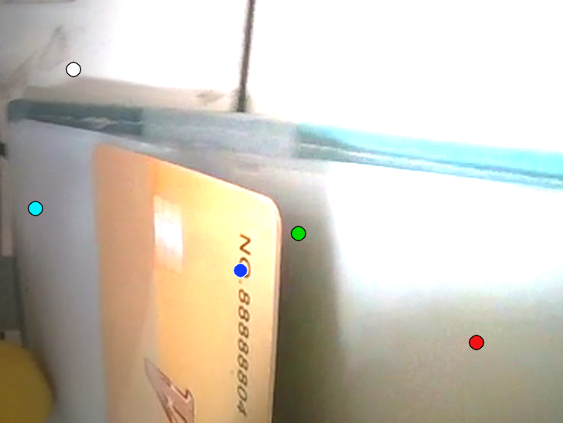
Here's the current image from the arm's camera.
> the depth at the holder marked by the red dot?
Approximately 6.6 centimetres.
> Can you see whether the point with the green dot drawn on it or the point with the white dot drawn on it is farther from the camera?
The point with the white dot drawn on it.
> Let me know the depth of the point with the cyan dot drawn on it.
Approximately 13.8 centimetres.
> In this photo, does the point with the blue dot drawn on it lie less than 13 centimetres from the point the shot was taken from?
Yes.
